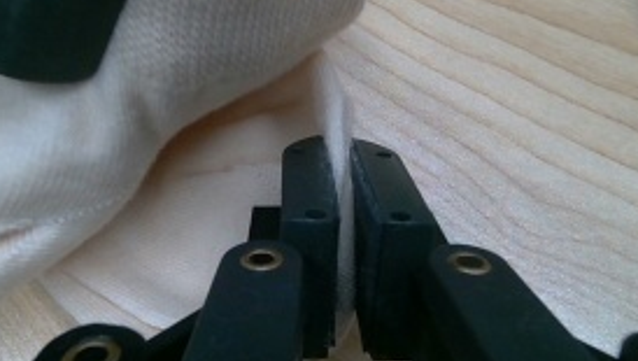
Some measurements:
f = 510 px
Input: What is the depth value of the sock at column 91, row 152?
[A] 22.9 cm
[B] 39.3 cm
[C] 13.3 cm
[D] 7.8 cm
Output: D
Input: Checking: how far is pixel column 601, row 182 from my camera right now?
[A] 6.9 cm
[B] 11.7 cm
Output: B
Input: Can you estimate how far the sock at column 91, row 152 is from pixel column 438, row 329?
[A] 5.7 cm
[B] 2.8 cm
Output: A
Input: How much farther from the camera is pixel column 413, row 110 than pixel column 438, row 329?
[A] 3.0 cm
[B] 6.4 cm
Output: B
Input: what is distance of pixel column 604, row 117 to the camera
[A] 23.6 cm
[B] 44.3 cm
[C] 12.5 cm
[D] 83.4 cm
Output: C
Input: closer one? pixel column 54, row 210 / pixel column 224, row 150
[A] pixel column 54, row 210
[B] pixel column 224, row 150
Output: A
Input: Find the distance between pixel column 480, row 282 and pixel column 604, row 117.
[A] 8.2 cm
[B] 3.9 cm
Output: A
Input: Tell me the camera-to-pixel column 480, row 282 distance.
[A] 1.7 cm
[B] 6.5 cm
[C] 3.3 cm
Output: B
